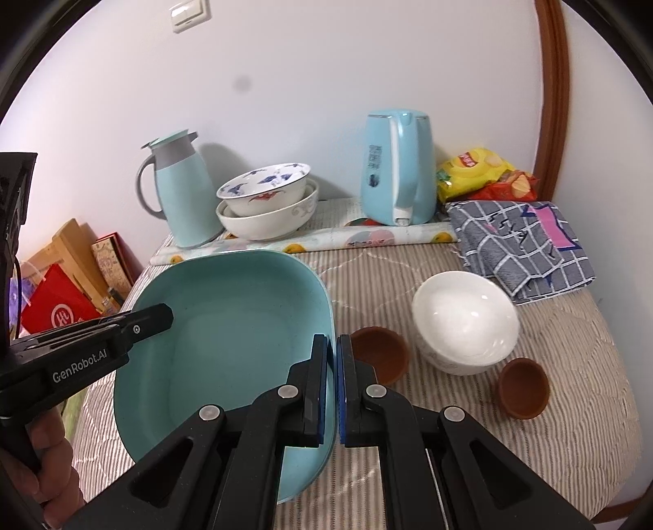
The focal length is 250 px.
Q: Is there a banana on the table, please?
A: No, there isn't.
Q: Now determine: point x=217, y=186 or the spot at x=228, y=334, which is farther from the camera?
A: point x=217, y=186
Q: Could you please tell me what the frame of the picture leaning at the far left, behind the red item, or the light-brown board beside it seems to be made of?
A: The light-brown board seems to be made of wood.
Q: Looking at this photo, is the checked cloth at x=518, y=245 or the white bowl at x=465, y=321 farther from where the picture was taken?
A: checked cloth
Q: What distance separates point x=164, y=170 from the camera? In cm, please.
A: 36.7
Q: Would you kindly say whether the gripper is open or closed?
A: The gripper looks nearly closed, with only a narrow gap between its jaws.
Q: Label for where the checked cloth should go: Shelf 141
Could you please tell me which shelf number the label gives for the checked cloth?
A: The label gives shelf 141 for the checked cloth.
